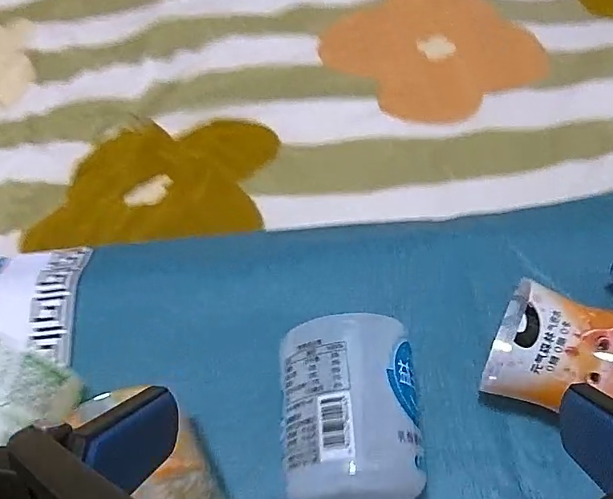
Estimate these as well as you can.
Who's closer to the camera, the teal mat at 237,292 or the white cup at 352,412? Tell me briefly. the white cup
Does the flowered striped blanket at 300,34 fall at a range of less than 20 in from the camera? no
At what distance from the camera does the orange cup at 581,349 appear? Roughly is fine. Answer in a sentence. It's about 9 in away.
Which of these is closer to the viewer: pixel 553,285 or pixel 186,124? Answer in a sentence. Pixel 553,285 sits closer.
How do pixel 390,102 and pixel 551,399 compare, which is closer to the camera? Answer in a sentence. It's pixel 551,399.
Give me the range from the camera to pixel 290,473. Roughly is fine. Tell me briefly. Looks like 9 in.
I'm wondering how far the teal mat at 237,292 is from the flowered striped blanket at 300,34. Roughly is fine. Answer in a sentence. It's about 20 in.
